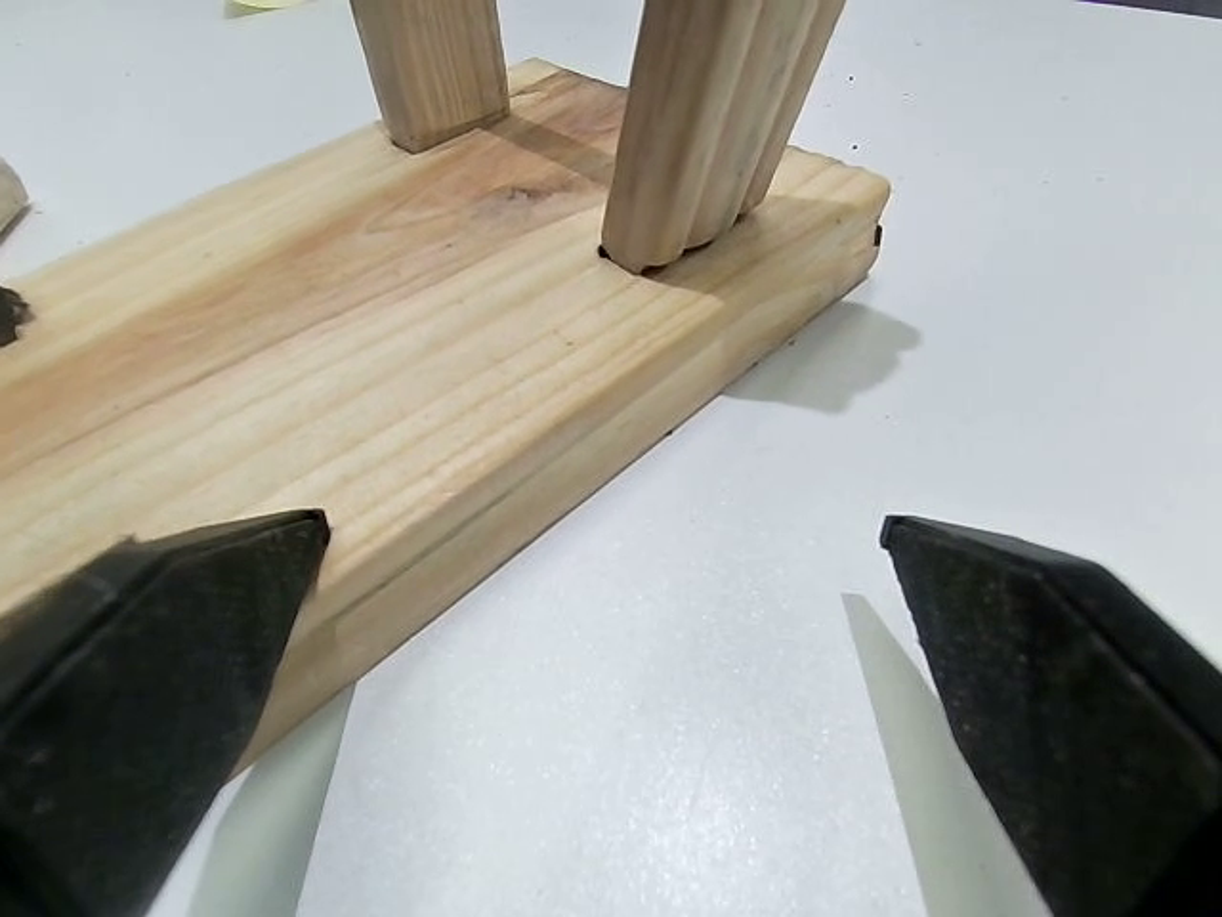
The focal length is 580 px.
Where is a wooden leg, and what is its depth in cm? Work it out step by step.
Pixel: (434, 56)
Opposite edges: (372, 78), (502, 58)
Size in pixels = sqrt((502 - 372)^2 + (78 - 58)^2) = 132 px
Actual size ≈ 3.8 cm
Depth = focal length * actual size / size in pixels = 580 * 3.8 / 132 = 16.7 cm
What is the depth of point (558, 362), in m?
0.11
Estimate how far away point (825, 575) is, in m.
0.11
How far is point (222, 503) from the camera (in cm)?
9.9
